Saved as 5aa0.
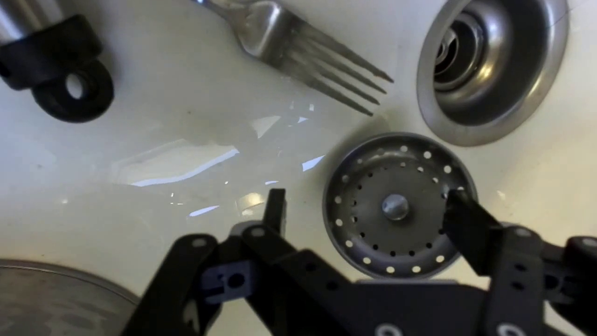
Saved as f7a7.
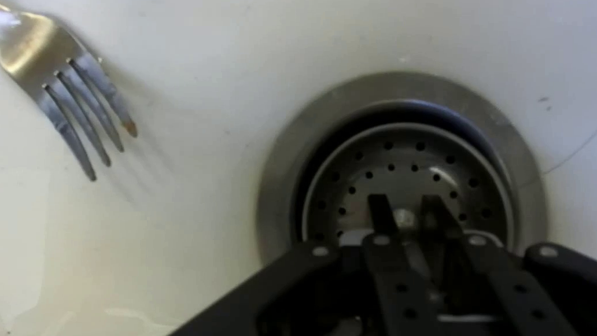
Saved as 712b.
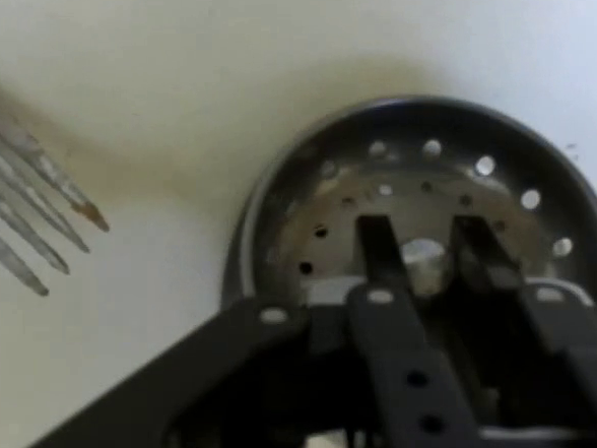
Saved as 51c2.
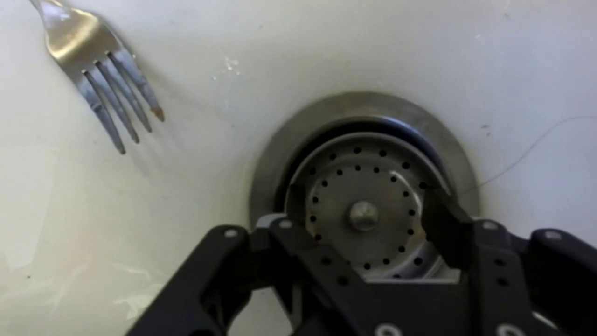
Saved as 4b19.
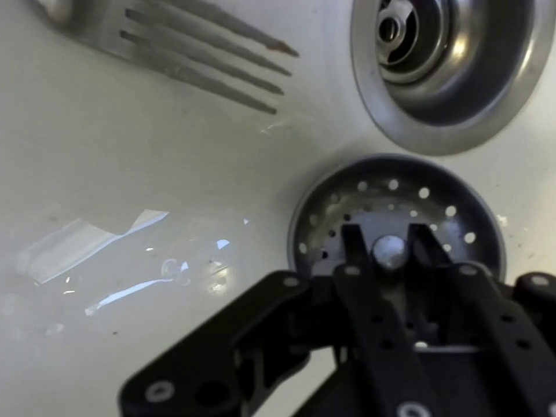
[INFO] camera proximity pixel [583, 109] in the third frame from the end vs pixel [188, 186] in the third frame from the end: Pixel [188, 186] in the third frame from the end.
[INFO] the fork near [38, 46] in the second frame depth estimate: 6 in.
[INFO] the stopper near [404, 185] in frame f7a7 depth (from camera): 6 in.
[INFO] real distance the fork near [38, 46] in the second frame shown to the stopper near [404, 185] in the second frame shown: 6 in.
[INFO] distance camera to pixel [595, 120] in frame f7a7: 6 in.
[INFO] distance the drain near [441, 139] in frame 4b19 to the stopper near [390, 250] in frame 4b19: 3 in.
